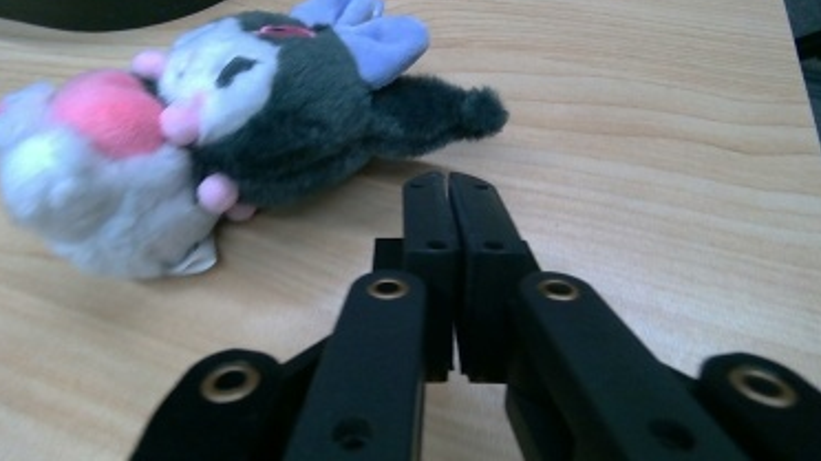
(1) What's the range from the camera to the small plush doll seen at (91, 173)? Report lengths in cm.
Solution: 11 cm
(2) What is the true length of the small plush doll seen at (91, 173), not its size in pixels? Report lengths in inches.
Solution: 2 in
